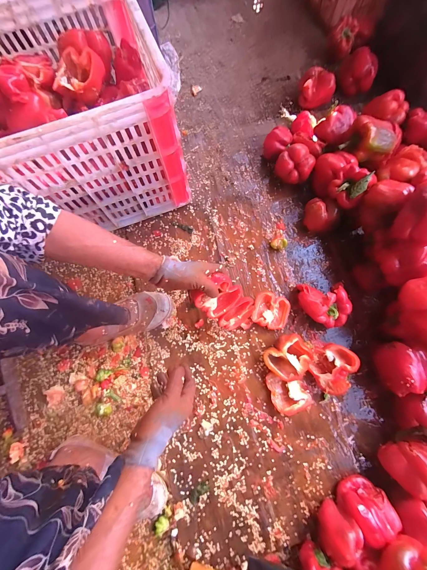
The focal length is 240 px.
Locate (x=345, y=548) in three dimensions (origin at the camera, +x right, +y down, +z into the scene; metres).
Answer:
(0.225, 0.449, 0.406)

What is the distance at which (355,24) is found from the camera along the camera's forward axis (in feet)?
2.72

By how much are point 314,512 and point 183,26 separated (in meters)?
1.49

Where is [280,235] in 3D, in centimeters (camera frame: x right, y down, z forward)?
(17.7, -13.0, 62.9)

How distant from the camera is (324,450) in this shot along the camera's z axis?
50.7cm

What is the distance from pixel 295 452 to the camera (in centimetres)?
50.8

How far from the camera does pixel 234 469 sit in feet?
1.63

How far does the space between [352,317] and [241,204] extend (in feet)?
1.44

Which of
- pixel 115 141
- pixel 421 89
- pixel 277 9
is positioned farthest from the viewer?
pixel 277 9

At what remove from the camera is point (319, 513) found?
0.47 metres

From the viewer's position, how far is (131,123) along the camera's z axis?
0.38 meters

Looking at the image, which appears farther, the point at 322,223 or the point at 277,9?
the point at 277,9

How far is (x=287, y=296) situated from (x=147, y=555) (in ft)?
2.01

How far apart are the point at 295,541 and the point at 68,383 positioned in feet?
1.88

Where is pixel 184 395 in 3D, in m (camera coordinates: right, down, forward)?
(-0.048, 0.180, 0.389)

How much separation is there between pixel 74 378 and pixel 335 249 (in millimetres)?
755

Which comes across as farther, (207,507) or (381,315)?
(381,315)

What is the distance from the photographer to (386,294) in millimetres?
586

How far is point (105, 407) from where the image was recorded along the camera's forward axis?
0.52 metres

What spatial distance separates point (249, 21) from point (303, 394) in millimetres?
1308

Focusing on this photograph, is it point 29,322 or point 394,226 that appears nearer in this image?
point 29,322

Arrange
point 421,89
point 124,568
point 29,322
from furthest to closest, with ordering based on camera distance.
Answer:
point 421,89, point 124,568, point 29,322

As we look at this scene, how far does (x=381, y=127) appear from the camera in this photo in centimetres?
55.4
